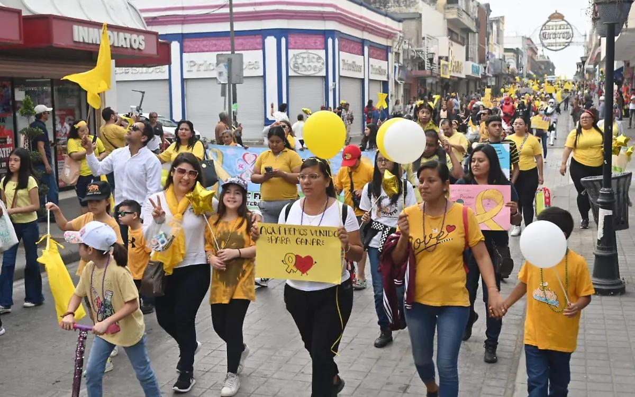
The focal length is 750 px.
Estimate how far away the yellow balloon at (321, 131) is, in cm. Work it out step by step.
Edges: (324, 110), (324, 159)
Real size ~ 33.6 cm
Apparent size = 159 - 110 = 49 px
Depth = focal length * real size / apparent size = 750 * 33.6 / 49 = 514.3 cm
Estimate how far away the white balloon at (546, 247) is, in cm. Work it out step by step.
Edges: (543, 220), (543, 268)
Real size ~ 26.2 cm
Apparent size = 268 - 220 = 48 px
Depth = focal length * real size / apparent size = 750 * 26.2 / 48 = 409.4 cm
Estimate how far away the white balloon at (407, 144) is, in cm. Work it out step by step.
Edges: (404, 119), (404, 164)
Real size ~ 29.3 cm
Apparent size = 164 - 119 = 45 px
Depth = focal length * real size / apparent size = 750 * 29.3 / 45 = 488.3 cm
